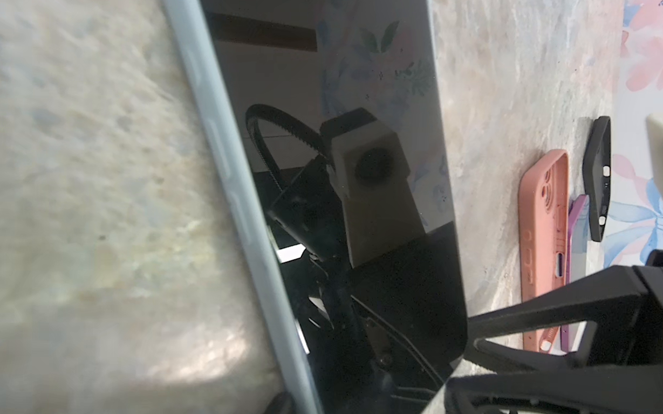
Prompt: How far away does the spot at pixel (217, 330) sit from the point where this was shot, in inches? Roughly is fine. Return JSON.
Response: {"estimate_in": 3}

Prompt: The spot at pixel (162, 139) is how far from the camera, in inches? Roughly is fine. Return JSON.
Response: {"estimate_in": 3}

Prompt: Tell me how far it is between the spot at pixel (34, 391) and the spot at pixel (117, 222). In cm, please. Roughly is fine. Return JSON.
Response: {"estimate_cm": 3}

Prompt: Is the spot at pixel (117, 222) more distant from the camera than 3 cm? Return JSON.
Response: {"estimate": true}

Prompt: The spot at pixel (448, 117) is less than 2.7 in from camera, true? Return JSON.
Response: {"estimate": false}

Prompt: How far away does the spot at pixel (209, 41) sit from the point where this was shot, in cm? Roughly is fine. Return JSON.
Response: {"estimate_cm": 7}

